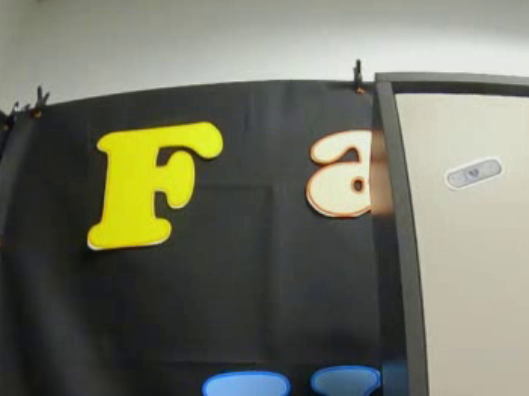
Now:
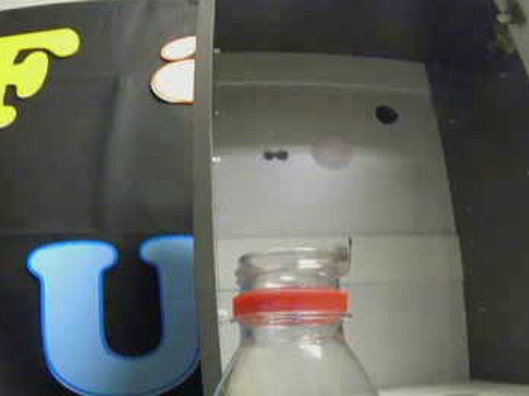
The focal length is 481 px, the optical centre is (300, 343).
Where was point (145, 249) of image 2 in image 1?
[316, 379]
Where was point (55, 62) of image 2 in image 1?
[201, 165]
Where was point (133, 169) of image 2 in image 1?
[299, 293]
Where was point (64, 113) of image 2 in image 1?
[219, 227]
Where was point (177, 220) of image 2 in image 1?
[349, 350]
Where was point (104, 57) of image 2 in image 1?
[252, 159]
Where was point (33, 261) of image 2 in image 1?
[208, 389]
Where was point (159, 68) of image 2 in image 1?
[312, 174]
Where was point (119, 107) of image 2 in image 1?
[277, 220]
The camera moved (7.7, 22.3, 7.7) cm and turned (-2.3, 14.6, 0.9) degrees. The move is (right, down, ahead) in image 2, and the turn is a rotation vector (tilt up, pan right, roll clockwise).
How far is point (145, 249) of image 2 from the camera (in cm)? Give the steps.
In image 1: (316, 379)
Lens distortion: too large to triangulate
Depth by eye ≈ 78.8 cm
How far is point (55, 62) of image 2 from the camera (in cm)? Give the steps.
In image 1: (201, 165)
Lens distortion: too large to triangulate
Depth by eye ≈ 75.6 cm
